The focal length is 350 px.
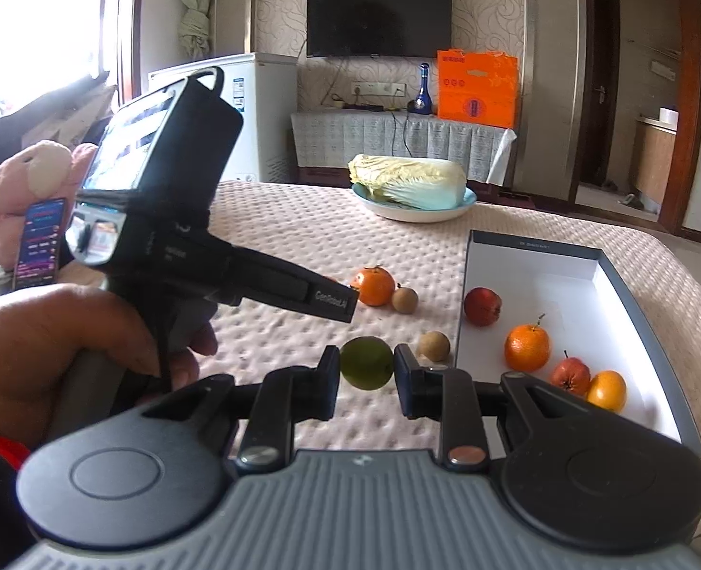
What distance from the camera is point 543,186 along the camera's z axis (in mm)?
1941

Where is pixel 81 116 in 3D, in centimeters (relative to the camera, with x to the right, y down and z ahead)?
(-97.4, -58.2, 88.5)

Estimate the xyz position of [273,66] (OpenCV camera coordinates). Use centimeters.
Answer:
(-44.5, -120.8, 167.5)

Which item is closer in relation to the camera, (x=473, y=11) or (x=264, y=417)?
(x=264, y=417)

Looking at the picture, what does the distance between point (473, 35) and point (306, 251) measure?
202.5 cm

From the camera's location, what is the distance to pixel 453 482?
0.163 ft

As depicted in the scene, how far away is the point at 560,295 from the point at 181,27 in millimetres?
2795

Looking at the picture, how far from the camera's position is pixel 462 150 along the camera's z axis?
1.641 metres

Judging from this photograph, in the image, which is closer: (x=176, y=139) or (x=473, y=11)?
(x=176, y=139)

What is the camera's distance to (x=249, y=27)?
1910 millimetres

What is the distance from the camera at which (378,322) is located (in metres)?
0.314

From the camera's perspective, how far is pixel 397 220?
52.2 centimetres

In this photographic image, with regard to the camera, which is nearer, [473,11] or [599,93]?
[473,11]

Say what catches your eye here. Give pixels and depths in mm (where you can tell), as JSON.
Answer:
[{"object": "box", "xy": [589, 315], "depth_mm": 302}, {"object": "round green fruit", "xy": [366, 363], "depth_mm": 128}, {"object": "phone", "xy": [39, 240]}]

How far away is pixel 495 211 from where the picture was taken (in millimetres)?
563

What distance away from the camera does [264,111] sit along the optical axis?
1.725 metres

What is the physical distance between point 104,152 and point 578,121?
231.9 centimetres

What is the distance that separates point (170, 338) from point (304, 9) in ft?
8.095
